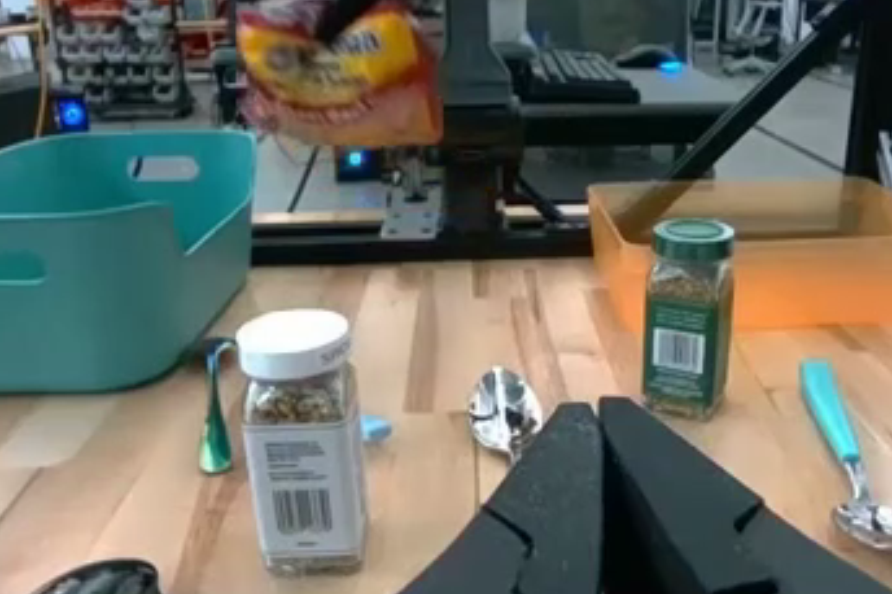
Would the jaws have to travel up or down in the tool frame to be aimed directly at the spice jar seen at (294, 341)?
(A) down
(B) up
(A) down
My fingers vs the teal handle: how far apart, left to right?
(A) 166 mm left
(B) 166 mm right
(B) 166 mm right
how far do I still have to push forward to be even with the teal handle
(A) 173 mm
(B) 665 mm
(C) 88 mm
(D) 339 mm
(D) 339 mm
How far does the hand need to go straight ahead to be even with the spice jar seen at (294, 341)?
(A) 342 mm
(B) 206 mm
(B) 206 mm
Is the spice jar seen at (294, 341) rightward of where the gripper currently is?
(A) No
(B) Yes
(A) No
